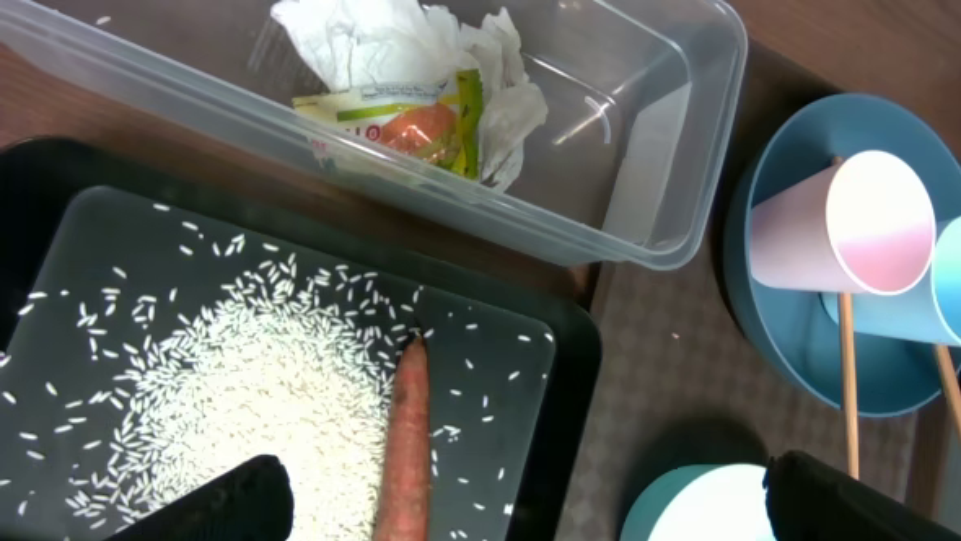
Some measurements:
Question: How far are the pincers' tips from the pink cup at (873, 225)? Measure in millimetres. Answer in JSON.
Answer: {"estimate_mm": 296}

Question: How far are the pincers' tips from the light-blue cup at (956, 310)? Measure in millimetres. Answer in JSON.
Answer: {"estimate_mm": 343}

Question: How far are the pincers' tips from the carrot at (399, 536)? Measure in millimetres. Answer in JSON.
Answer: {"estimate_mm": 185}

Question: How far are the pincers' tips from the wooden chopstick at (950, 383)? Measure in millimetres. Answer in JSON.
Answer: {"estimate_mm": 353}

